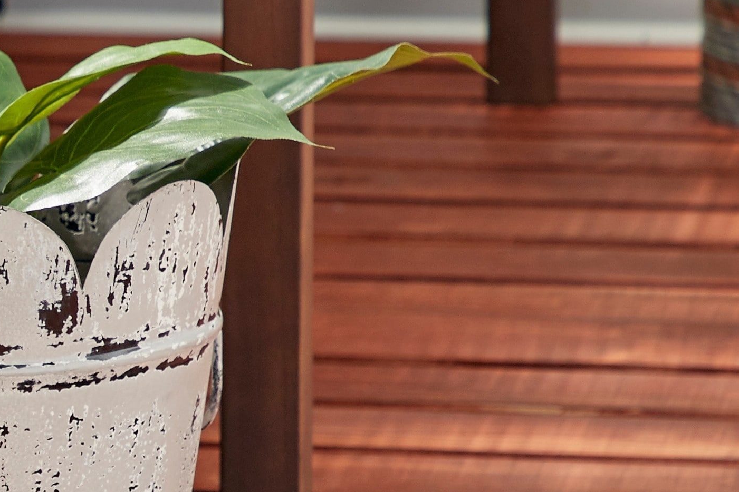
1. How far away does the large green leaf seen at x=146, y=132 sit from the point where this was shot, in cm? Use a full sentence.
Measured from the camera, the large green leaf seen at x=146, y=132 is 156.7 centimetres away.
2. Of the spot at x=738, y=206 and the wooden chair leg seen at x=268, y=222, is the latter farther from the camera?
no
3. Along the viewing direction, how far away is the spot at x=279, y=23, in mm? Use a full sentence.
Measured from the camera, the spot at x=279, y=23 is 1857 millimetres away.
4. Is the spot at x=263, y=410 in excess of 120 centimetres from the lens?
yes
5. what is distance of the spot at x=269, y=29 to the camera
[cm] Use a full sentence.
From the viewpoint of this photo, the spot at x=269, y=29 is 186.1 centimetres away.
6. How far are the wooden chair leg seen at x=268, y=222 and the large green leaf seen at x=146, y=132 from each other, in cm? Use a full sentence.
As the crow flies, the wooden chair leg seen at x=268, y=222 to the large green leaf seen at x=146, y=132 is 34.7 centimetres.
